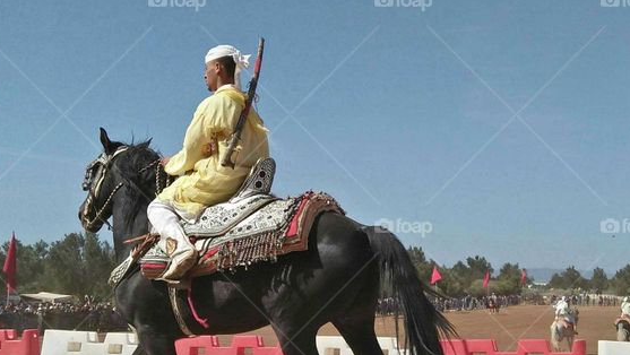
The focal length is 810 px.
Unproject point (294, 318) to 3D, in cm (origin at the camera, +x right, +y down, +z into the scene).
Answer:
(-16, 110, 630)

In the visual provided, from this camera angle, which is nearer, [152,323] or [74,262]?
[152,323]

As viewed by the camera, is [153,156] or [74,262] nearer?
[153,156]

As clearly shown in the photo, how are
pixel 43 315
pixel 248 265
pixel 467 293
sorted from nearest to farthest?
pixel 248 265 → pixel 43 315 → pixel 467 293

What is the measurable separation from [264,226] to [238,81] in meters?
1.49

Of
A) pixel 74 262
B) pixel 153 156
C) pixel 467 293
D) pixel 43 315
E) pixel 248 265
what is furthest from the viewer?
pixel 467 293

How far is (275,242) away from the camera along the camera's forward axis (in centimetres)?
625

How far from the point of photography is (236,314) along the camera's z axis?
657 cm

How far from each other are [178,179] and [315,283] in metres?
1.72

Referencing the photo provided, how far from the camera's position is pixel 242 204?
669 centimetres

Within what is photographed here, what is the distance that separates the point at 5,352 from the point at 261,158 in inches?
169

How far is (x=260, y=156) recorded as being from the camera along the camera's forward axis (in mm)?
7040

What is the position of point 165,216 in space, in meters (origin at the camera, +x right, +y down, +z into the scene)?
(-1.23, 0.33, 6.80)

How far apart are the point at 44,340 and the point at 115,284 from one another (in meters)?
2.50

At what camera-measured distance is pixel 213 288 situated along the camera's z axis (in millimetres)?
6606

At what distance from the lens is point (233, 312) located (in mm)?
6561

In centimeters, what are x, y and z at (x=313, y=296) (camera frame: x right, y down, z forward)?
(-1, 92, 624)

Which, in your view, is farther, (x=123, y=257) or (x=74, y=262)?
(x=74, y=262)

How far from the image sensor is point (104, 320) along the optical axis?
110ft

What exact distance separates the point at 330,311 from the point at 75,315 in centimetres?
2892

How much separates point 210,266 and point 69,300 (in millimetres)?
44015

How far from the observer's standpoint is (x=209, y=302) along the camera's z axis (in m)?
6.62

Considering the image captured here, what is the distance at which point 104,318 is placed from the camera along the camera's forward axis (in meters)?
33.6
